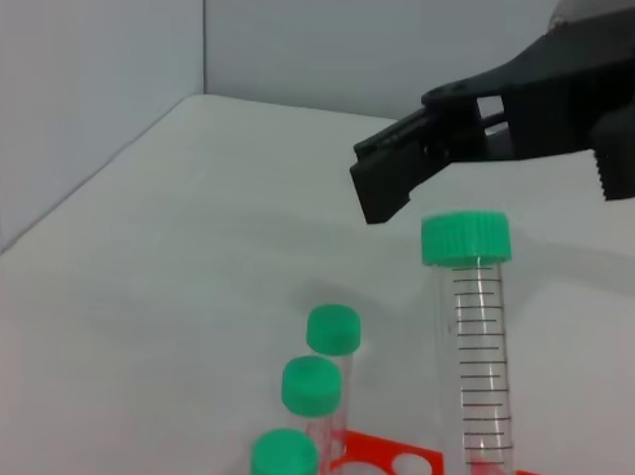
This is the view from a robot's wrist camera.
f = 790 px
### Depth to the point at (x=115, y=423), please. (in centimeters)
40.7 cm

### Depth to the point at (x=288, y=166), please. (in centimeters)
69.7 cm

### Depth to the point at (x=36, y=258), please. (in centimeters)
53.2 cm

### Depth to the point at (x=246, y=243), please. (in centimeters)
57.4 cm

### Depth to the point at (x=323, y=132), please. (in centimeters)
77.0 cm

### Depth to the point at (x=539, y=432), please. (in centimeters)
43.4 cm

